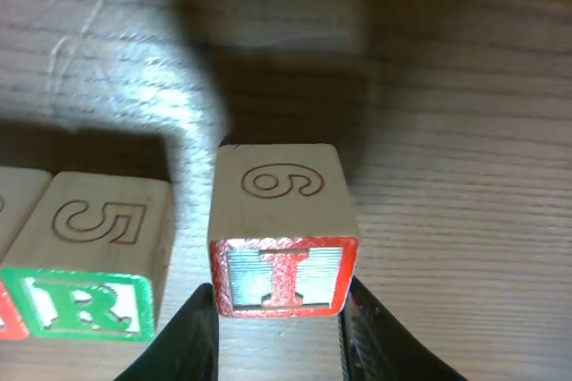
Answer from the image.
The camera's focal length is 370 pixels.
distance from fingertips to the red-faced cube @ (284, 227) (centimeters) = 3.2
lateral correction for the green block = left
